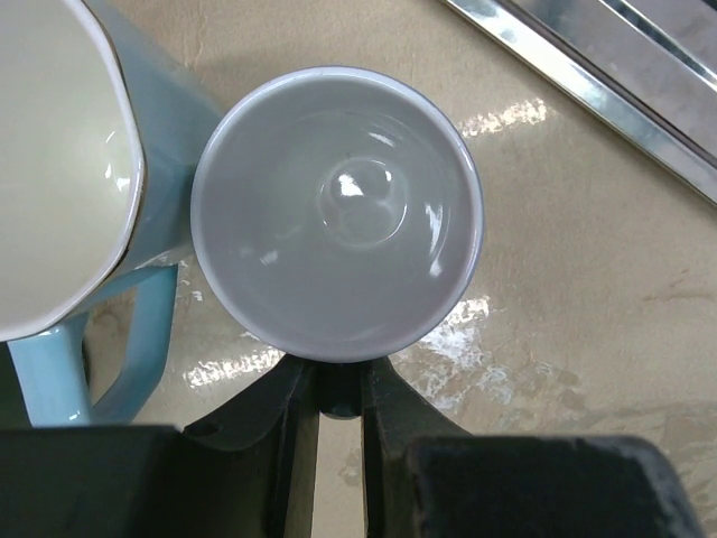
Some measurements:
From the image, the width of the mug located at [337, 201] is estimated at 68 mm.
The distance between the camera and the mug located at [337, 201] comes out to 120 mm.
